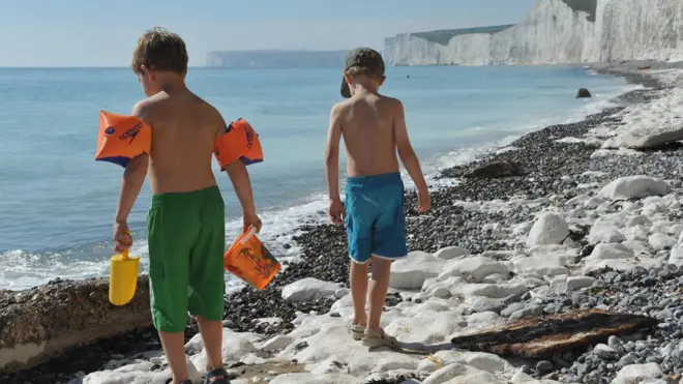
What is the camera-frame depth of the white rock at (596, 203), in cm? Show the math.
Opposite edges: (584, 207), (602, 198)
True size parallel to the image plane ~ 21.8 cm
Size in pixels = sqrt((602 - 584)**2 + (207 - 198)**2) = 20 px
Focal length ~ 760 px
Distance = focal length * true size / size in pixels = 760 * 21.8 / 20 = 828.4 cm
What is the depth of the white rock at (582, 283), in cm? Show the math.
Opposite edges: (565, 283), (595, 280)
True size parallel to the image plane ~ 20.2 cm
Size in pixels = sqrt((595 - 565)**2 + (283 - 280)**2) = 30 px
Distance = focal length * true size / size in pixels = 760 * 20.2 / 30 = 511.7 cm
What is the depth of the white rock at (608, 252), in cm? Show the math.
Opposite edges: (588, 255), (633, 253)
True size parallel to the image plane ~ 33.9 cm
Size in pixels = sqrt((633 - 588)**2 + (255 - 253)**2) = 45 px
Distance = focal length * true size / size in pixels = 760 * 33.9 / 45 = 572.5 cm
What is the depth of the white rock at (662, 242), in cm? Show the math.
Opposite edges: (649, 244), (676, 239)
True size parallel to the image plane ~ 21.9 cm
Size in pixels = sqrt((676 - 649)**2 + (244 - 239)**2) = 27 px
Distance = focal length * true size / size in pixels = 760 * 21.9 / 27 = 616.4 cm
